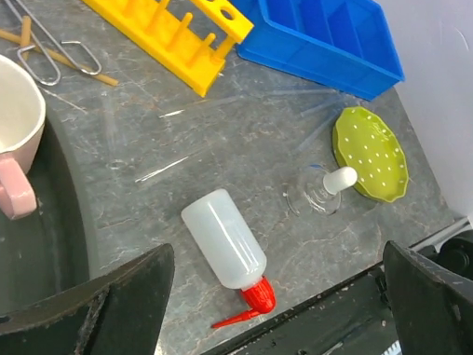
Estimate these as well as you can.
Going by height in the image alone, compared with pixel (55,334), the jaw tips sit higher.
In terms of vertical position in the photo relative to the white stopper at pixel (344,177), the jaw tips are further down.
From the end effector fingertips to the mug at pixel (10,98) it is 0.266 m.
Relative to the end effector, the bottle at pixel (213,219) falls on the left.
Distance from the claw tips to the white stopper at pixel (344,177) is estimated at 0.338 m.
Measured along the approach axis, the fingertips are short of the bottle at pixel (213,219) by 0.156 m.
